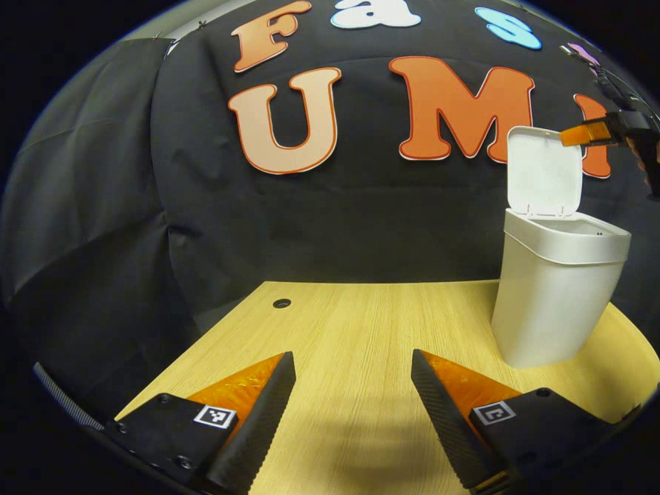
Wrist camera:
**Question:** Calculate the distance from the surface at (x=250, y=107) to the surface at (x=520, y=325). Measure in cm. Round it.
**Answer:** I'd say 78 centimetres.

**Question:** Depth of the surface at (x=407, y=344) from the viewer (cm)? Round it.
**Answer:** 44 centimetres or so.

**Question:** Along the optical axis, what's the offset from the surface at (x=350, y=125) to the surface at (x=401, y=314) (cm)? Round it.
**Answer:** Around 8 centimetres deeper.

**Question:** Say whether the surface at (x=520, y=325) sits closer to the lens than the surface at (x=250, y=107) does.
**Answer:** Yes

